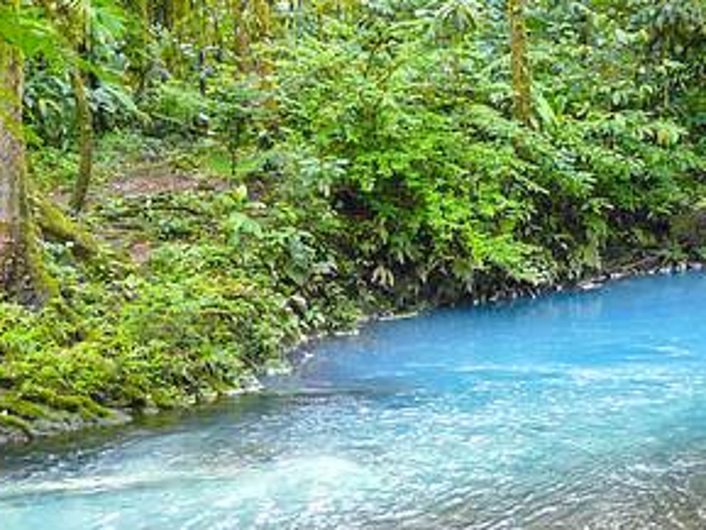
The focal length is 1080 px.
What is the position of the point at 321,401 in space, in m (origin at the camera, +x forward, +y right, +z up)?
(9.70, -0.26, -1.22)

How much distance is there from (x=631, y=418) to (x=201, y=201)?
6.82 metres

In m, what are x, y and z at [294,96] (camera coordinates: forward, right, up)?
(14.41, -0.72, 2.19)

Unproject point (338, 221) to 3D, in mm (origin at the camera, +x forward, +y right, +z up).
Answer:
(14013, -157, 558)

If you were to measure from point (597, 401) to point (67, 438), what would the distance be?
4.37 m

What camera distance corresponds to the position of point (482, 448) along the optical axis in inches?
311

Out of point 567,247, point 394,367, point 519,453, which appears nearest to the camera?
point 519,453

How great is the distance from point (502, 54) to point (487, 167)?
388cm

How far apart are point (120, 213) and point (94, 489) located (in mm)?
6285

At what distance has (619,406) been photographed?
354 inches

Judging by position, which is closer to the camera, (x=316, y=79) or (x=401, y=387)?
(x=401, y=387)

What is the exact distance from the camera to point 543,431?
27.3ft

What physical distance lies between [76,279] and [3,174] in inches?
48.1

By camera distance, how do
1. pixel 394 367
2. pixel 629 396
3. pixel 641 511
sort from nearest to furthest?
pixel 641 511
pixel 629 396
pixel 394 367

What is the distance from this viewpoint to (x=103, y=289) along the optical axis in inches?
428

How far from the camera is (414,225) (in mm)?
14335

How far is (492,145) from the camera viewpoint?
15.2 meters

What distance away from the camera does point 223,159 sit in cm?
1442

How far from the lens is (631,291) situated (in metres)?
15.3

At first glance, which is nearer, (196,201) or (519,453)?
(519,453)

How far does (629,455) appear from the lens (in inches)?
295

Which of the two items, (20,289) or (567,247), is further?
(567,247)

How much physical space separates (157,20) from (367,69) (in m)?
6.06
